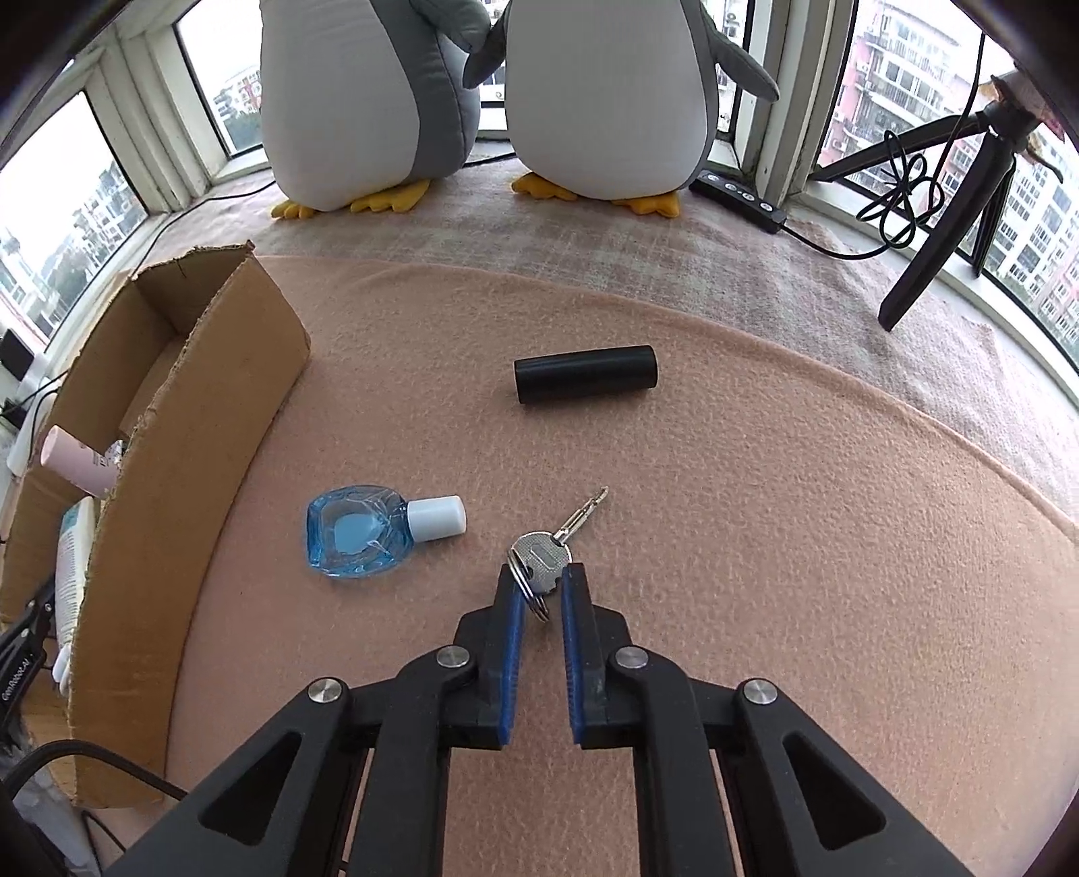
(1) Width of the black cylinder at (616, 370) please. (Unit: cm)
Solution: Just about 1.6 centimetres.
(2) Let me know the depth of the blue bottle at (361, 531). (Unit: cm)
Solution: 12.6 centimetres or so.
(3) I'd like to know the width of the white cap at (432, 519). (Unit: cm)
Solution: Best guess: 1.8 centimetres.
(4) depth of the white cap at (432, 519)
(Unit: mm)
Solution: The depth is 127 millimetres.
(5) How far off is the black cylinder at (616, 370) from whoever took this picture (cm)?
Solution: 14.5 centimetres from the camera.
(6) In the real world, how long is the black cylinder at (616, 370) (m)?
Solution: It's 0.052 metres long.
